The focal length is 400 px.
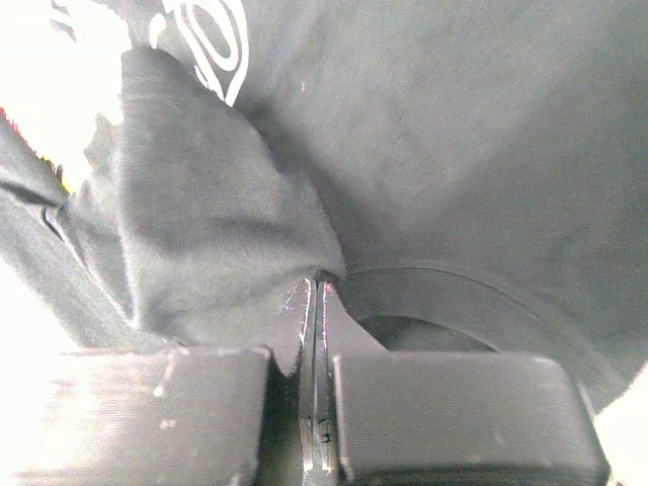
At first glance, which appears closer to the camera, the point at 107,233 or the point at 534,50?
the point at 534,50

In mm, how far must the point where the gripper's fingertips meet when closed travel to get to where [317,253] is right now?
18

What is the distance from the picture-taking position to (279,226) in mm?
165

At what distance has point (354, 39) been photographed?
0.536 feet

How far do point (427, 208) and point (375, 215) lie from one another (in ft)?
0.074

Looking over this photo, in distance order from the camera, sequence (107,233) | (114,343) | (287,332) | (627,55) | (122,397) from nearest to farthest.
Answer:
(122,397) → (287,332) → (627,55) → (107,233) → (114,343)

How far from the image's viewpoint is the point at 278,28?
0.576 ft

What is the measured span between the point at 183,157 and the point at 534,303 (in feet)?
0.517

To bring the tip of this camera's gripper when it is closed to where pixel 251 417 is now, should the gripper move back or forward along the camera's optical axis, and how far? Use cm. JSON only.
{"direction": "back", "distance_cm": 11.5}

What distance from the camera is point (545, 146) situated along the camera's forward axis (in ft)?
0.471

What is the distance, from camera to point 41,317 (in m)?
0.278

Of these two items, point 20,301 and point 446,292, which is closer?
point 446,292

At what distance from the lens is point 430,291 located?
0.169 m

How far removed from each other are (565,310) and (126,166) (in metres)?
0.188

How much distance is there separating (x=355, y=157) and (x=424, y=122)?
1.26 inches

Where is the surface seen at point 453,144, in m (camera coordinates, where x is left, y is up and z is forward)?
(-0.050, 0.039, 0.156)

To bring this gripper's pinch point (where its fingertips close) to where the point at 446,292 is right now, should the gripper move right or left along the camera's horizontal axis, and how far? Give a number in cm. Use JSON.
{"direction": "right", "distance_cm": 5.3}

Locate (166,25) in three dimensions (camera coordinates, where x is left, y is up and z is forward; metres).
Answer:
(0.080, 0.109, 0.198)

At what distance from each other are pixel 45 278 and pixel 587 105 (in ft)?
1.037

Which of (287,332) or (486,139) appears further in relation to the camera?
(486,139)

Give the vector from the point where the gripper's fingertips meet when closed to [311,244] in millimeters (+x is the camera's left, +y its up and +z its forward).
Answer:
(3, 17, 13)

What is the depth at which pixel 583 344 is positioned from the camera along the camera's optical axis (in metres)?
0.149

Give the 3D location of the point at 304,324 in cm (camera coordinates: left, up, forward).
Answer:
(0.5, -2.0, 9.9)

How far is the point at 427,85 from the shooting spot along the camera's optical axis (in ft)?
0.510

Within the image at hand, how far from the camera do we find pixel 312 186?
173 mm

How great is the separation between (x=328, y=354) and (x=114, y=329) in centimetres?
21.6

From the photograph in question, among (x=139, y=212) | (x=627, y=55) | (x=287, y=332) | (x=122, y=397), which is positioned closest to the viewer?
(x=122, y=397)
